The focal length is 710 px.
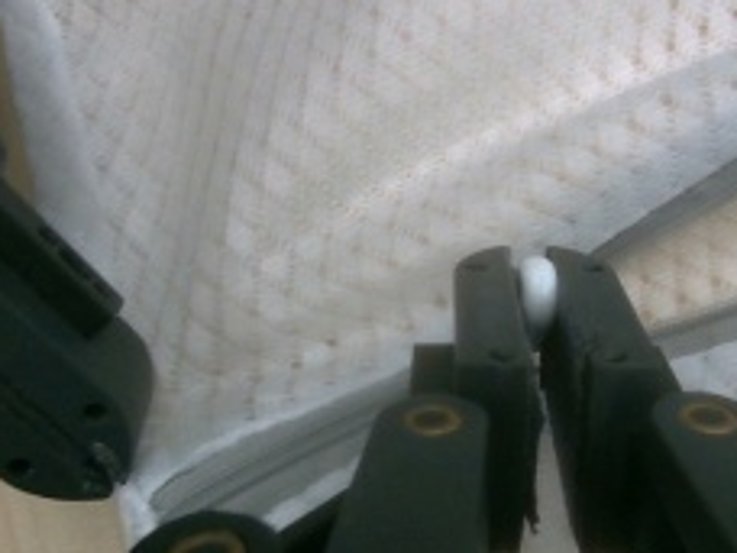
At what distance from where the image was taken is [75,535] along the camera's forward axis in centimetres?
13.8

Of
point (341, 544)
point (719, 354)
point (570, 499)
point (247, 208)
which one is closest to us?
point (341, 544)

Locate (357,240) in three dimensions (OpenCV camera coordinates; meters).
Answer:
(-0.002, -0.007, 0.135)

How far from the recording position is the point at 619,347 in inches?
2.85

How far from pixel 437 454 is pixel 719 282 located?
83 millimetres

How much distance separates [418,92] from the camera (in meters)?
0.139

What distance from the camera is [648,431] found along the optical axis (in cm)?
6.5

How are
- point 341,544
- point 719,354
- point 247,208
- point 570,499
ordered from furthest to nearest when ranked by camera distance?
1. point 247,208
2. point 719,354
3. point 570,499
4. point 341,544

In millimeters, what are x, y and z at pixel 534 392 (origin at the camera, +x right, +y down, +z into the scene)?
(18, 13, 76)

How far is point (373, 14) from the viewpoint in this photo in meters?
0.145

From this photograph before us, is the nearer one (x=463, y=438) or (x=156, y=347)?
(x=463, y=438)

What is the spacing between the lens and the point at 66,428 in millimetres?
110

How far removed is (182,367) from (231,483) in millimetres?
34

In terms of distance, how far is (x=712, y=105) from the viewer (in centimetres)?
12.3

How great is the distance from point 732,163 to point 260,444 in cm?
9.6

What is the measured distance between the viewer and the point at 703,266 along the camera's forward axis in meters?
0.123

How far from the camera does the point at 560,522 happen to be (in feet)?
0.325

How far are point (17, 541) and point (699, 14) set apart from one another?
164mm

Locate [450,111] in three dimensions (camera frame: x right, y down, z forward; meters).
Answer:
(0.016, -0.032, 0.137)

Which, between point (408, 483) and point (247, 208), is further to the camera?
point (247, 208)

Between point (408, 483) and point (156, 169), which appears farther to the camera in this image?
point (156, 169)

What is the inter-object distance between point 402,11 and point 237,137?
1.68 inches
